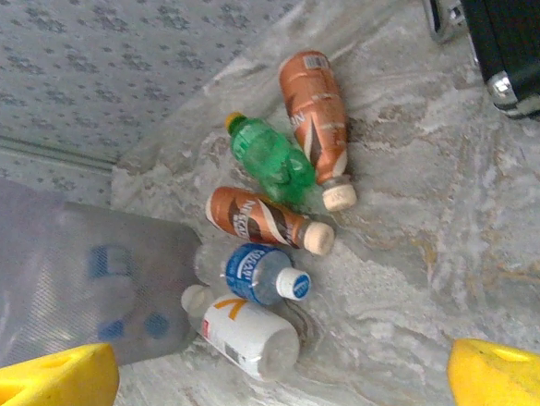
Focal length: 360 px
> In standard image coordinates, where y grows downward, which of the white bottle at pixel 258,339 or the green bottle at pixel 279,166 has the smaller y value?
the green bottle
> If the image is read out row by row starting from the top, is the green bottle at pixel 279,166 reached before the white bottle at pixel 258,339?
yes
